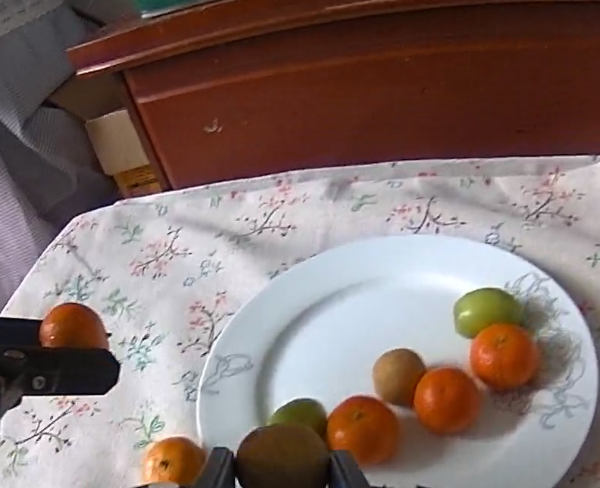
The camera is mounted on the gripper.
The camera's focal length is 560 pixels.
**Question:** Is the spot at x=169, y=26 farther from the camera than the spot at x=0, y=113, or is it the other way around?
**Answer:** The spot at x=0, y=113, it's more distant.

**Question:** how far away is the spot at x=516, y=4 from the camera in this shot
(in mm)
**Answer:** Depth: 325 mm.

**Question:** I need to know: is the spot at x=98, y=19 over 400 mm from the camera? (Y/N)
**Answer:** Y

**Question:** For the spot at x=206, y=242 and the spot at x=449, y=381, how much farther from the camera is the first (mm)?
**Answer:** Approximately 188 mm.

